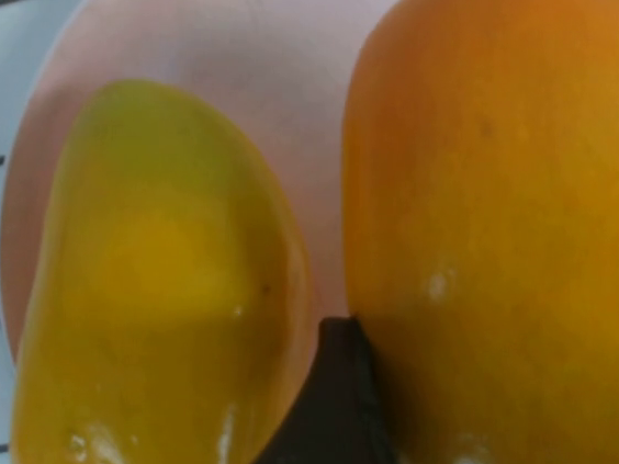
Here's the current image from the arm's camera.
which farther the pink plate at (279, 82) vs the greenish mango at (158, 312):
the pink plate
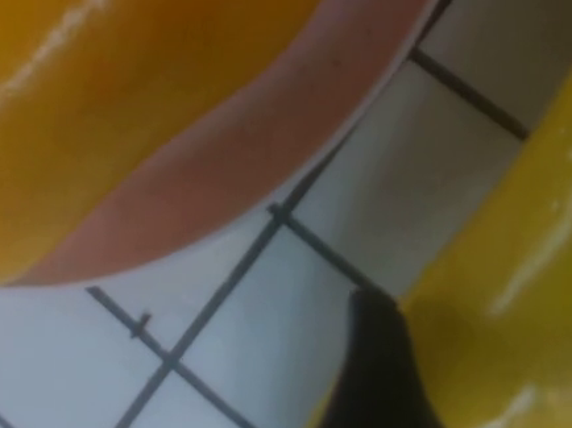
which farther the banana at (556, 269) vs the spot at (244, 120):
the spot at (244, 120)
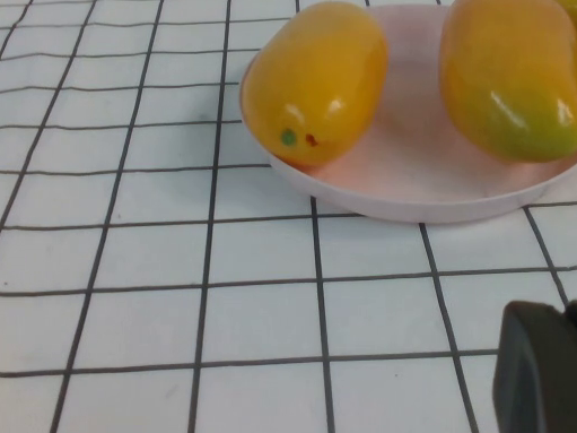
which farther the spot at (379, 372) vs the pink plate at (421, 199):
the pink plate at (421, 199)
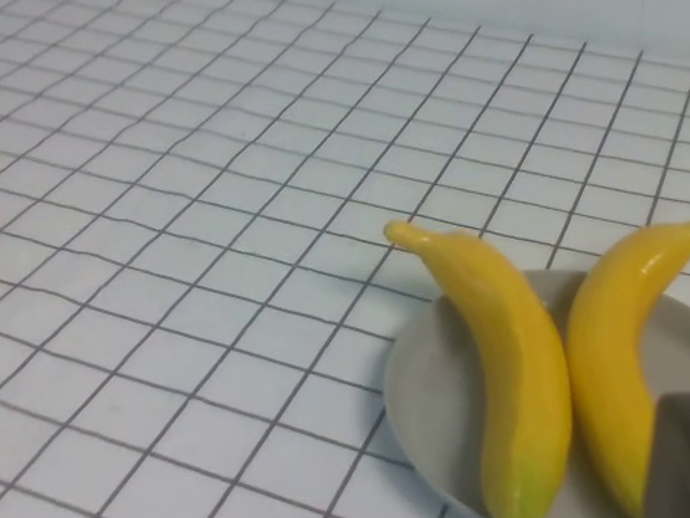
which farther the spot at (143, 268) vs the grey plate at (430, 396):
the spot at (143, 268)
